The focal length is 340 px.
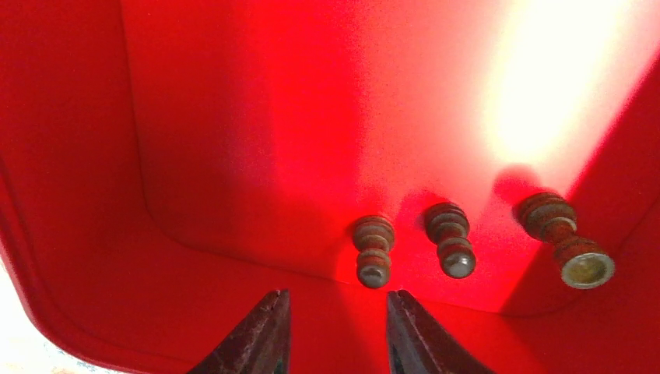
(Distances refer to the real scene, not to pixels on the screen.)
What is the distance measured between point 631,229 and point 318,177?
11.3 cm

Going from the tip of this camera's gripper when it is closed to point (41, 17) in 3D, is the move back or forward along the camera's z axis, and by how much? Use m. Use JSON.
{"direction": "back", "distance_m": 0.017}

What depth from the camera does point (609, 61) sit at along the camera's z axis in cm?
9.4

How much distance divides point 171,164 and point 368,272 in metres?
0.085

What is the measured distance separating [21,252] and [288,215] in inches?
3.12

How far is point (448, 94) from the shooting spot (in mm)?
104

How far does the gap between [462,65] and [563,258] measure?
0.063 meters

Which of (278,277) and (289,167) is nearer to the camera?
(289,167)

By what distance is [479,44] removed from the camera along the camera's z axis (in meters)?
0.096

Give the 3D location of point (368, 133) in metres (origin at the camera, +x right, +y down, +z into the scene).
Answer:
(0.013, -0.018, 0.114)

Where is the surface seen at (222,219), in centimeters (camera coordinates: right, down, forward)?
(-4.5, 1.4, 14.0)

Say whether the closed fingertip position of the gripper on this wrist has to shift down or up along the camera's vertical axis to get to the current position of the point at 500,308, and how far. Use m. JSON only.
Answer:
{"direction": "down", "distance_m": 0.018}

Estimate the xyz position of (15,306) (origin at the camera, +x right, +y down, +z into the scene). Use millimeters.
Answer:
(-183, 70, 194)

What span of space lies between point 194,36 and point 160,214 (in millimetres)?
77

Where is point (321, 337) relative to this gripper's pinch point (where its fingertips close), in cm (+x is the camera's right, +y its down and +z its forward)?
(-0.5, 2.2, 2.9)

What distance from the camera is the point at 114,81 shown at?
0.108m

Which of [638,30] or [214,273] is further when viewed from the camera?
[214,273]

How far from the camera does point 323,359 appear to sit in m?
0.117

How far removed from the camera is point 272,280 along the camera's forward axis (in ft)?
0.476

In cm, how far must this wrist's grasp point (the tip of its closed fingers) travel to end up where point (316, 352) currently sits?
3.5

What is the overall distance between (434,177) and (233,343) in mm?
84

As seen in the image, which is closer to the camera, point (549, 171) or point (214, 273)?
point (549, 171)

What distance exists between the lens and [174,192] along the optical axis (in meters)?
0.136

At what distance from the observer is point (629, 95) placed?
98 mm

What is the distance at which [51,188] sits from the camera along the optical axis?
0.296ft
